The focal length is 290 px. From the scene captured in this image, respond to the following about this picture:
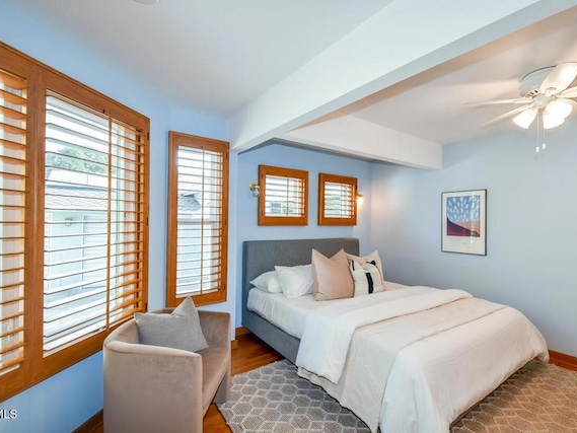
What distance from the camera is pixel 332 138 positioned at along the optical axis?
290 centimetres

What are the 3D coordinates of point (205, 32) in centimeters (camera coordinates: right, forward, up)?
(-48, 168, 106)

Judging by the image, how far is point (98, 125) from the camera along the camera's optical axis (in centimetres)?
204

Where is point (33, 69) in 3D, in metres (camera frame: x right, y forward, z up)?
(-1.37, 1.59, 0.79)

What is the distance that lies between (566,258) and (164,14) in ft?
13.6

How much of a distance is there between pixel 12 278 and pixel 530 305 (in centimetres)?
455

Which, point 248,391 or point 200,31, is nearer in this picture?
point 200,31

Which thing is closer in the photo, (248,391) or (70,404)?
(70,404)

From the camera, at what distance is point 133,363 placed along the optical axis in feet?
5.31

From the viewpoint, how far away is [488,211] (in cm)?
353

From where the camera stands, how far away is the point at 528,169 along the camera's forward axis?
3206 mm

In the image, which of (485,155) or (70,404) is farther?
(485,155)

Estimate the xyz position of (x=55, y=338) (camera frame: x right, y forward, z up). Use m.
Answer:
(-1.38, 1.75, -0.72)

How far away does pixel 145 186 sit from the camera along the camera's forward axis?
96.6 inches

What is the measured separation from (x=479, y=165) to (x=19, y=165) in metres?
4.41

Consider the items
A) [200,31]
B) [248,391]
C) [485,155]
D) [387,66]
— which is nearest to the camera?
[387,66]

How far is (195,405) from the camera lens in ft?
5.22

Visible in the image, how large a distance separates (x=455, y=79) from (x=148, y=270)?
9.65 feet

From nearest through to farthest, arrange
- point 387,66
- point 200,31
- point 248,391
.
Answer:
1. point 387,66
2. point 200,31
3. point 248,391

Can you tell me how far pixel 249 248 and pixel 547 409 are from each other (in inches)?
121

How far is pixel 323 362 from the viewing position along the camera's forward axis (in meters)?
2.21

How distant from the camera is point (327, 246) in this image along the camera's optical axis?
13.9 ft

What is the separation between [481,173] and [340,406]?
321cm
